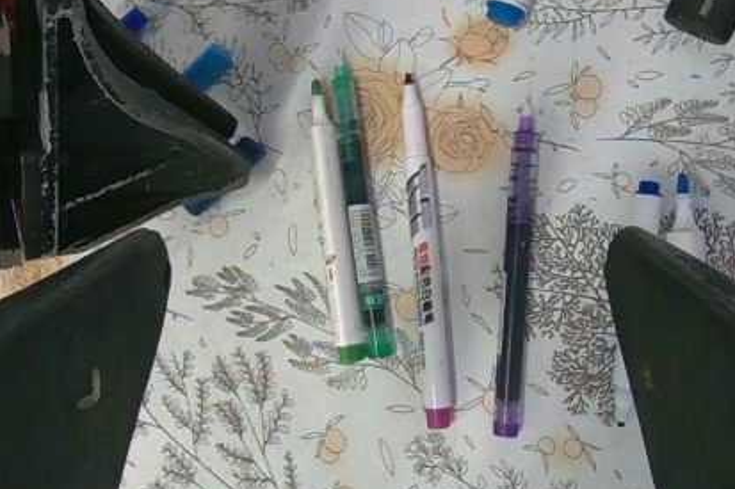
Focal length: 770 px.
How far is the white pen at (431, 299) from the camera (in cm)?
28.7
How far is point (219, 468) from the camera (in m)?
0.310
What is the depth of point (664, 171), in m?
0.275
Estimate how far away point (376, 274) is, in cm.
29.5
